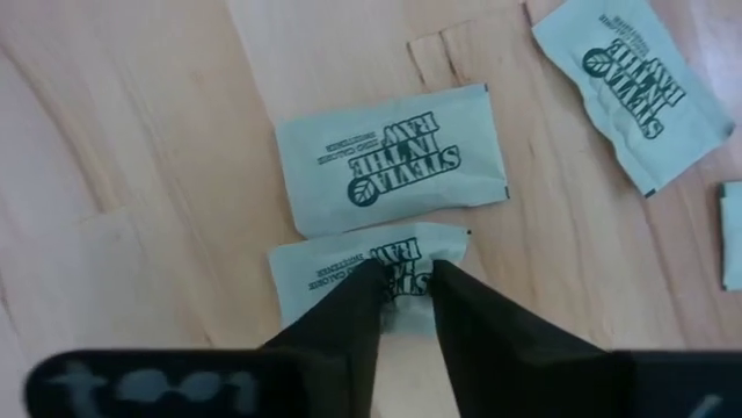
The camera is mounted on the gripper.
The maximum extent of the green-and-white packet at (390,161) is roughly 55 millimeters.
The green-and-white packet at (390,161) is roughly 29 millimeters across.
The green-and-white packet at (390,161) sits 95 millimeters from the camera.
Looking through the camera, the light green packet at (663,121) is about 102 millimeters away.
